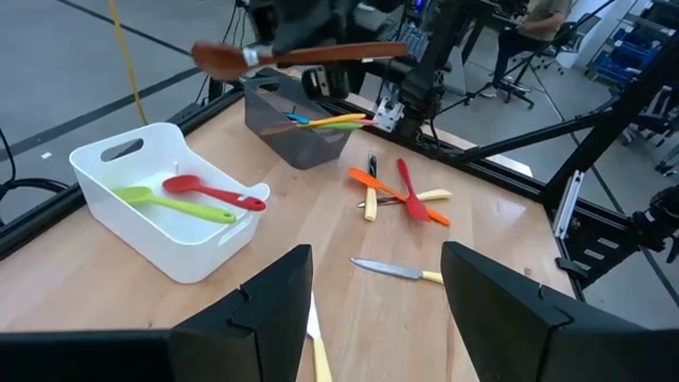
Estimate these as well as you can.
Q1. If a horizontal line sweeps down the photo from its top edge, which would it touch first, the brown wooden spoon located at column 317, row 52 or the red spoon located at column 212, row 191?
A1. The brown wooden spoon.

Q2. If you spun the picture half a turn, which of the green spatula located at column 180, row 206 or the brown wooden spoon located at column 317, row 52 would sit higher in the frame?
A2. The green spatula.

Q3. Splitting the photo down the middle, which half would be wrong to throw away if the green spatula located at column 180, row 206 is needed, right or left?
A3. Left.

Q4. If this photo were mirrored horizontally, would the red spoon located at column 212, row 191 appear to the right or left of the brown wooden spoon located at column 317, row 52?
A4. Right.

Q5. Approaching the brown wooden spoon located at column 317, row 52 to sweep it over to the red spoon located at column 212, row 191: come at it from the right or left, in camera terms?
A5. Right.

